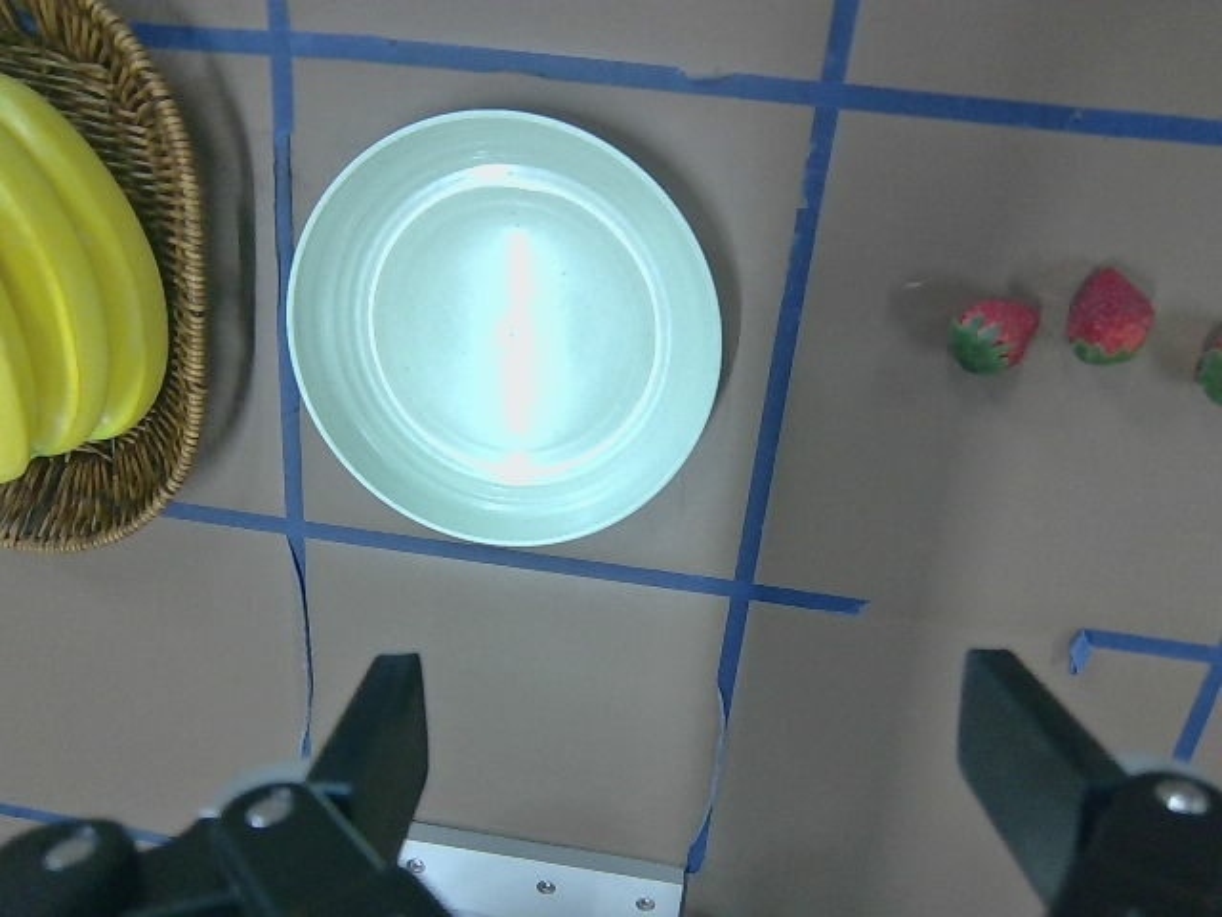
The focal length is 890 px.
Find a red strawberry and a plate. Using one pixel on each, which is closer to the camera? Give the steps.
Red strawberry: at (1110, 316), depth: about 36.2 cm
Plate: at (506, 319), depth: about 41.3 cm
Depths: 36.2 < 41.3
Closer to the camera: red strawberry
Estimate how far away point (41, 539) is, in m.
0.448
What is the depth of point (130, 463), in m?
0.451
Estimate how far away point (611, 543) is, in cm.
45.5
